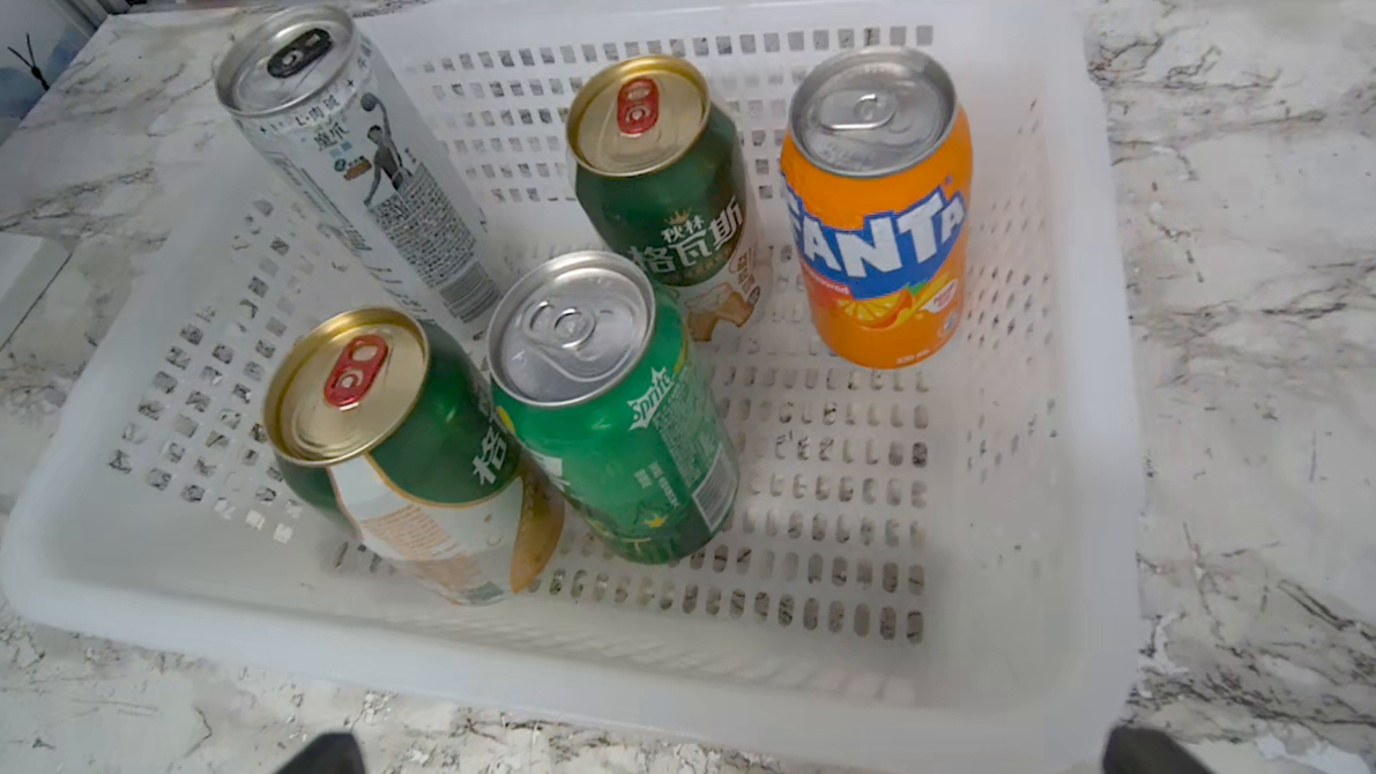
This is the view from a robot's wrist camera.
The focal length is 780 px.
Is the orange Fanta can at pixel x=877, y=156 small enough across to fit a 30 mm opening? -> Nope
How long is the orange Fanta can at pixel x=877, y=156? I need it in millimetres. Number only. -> 115
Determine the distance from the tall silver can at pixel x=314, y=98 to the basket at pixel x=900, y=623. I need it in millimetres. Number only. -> 267
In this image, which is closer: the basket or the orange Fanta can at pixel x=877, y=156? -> orange Fanta can
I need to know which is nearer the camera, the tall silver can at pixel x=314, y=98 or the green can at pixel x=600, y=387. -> green can
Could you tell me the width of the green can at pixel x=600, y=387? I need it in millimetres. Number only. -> 57
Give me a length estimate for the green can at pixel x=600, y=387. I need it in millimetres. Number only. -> 116
